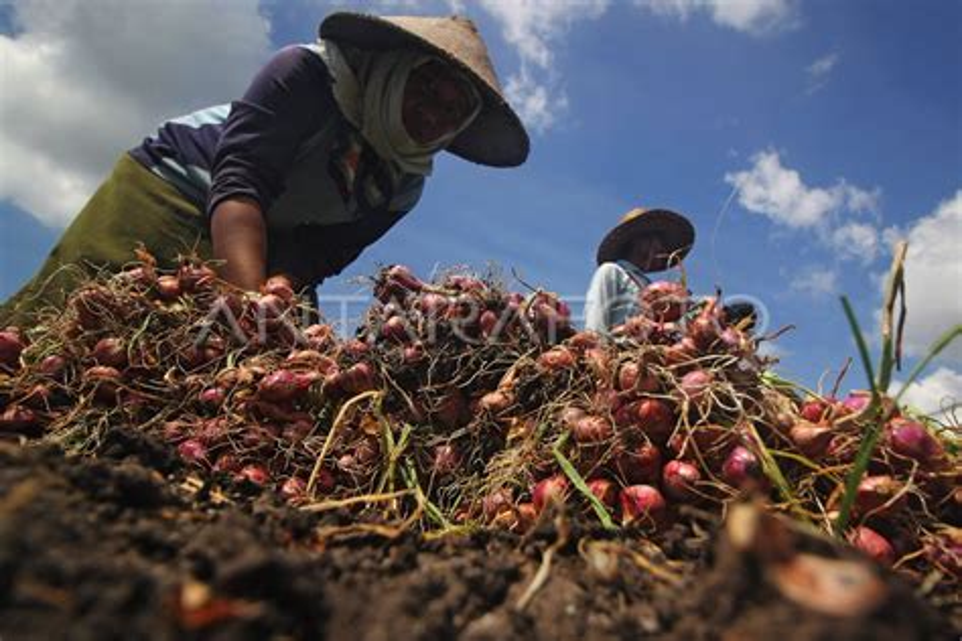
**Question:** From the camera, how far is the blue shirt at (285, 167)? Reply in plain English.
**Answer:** In camera coordinates, the blue shirt at (285, 167) has a depth of 136.7 centimeters.

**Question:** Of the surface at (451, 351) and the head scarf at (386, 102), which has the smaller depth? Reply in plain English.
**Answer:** Looking at the surface at (451, 351) and the head scarf at (386, 102), the camera sits closer to the surface at (451, 351).

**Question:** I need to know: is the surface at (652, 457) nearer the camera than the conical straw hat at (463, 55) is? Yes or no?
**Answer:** Yes

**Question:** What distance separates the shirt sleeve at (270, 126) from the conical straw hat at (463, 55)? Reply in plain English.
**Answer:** Straight-line distance, the shirt sleeve at (270, 126) to the conical straw hat at (463, 55): 36.3 centimeters.

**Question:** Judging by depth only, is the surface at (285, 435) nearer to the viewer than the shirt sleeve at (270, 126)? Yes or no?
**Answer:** Yes

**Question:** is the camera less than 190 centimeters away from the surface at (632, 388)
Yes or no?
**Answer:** Yes

